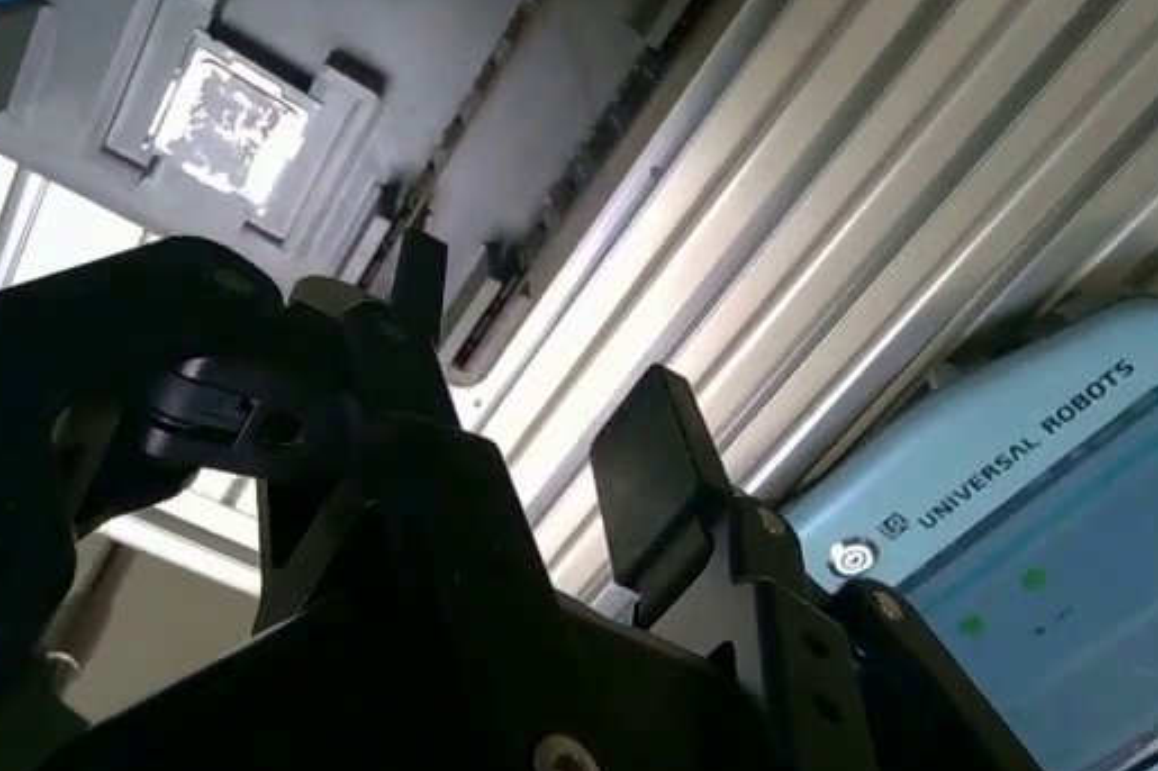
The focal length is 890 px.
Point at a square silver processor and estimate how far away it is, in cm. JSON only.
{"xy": [228, 124], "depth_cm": 23.9}
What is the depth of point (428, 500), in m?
0.084
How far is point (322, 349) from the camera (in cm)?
10.8
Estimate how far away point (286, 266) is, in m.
0.278
